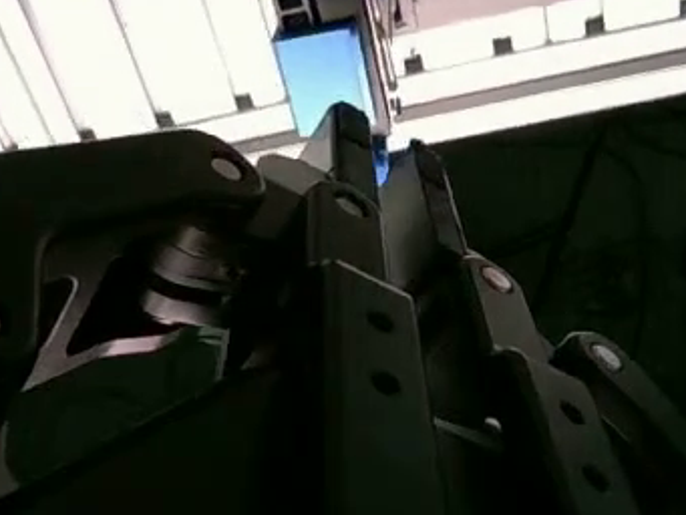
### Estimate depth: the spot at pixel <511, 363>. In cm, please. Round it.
10 cm

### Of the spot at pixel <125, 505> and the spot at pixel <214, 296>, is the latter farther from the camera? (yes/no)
yes

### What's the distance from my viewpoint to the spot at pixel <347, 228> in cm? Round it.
11 cm

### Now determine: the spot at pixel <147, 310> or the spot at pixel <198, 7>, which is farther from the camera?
the spot at pixel <198, 7>

